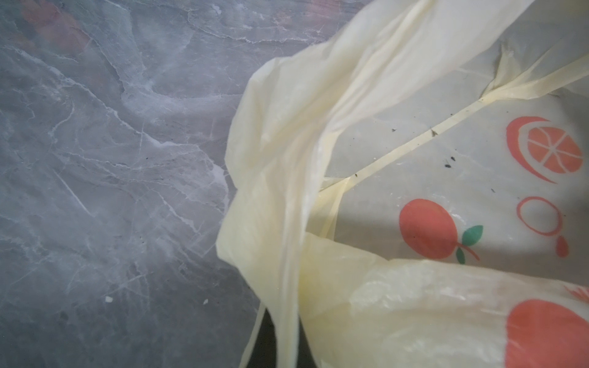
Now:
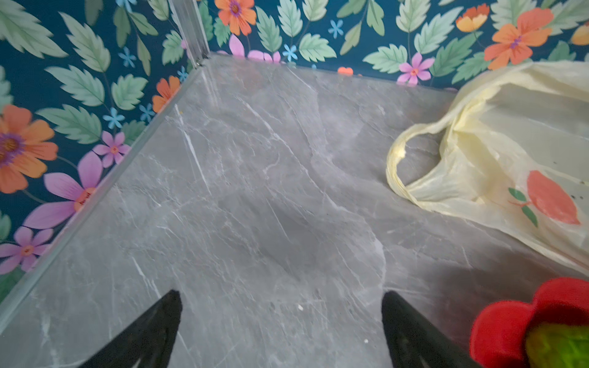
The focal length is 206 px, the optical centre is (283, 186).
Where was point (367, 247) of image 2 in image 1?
[203, 181]
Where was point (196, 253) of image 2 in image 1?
out of view
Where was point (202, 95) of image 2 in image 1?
out of view
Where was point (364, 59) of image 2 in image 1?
out of view
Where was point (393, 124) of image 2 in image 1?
[232, 21]
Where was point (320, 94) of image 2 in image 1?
[134, 11]
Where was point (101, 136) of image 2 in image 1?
out of view
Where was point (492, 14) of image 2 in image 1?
out of view
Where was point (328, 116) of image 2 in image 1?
[145, 35]
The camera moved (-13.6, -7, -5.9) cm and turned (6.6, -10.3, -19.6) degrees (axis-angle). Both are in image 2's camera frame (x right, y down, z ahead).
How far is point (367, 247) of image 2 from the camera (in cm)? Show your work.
Match in image 1: (203, 181)
Lens distortion: small
Without the rotation = (203, 181) rotated by (-6.6, 10.3, 19.6) degrees = (245, 185)
Shift in x = 245 - 367 = -122 px
Pixels from centre = 245 - 283 = -38 px
Depth = (focal length * move right - pixels from centre * move ahead) / shift = (206 * (-13.6) - (-38) * (-5.9)) / (-122) = (-2801.6 - 224.2) / (-122) = -3025.8 / (-122) = 24.8 cm
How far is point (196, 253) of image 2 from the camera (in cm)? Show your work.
Match in image 1: out of view, so can't triangulate
Estimated depth ≈ 24.9 cm
